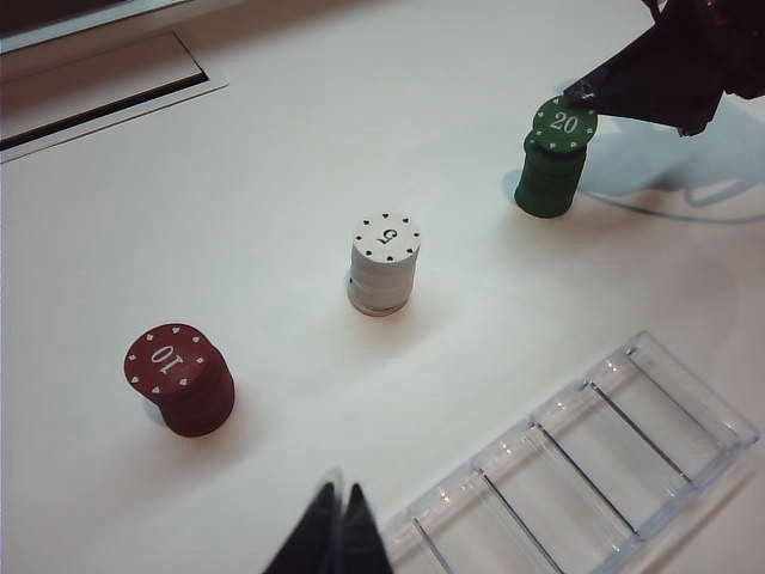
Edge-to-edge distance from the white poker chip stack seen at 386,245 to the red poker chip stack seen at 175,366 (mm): 83
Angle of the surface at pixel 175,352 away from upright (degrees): 89
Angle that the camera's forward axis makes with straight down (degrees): 36
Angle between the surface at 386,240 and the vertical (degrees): 88
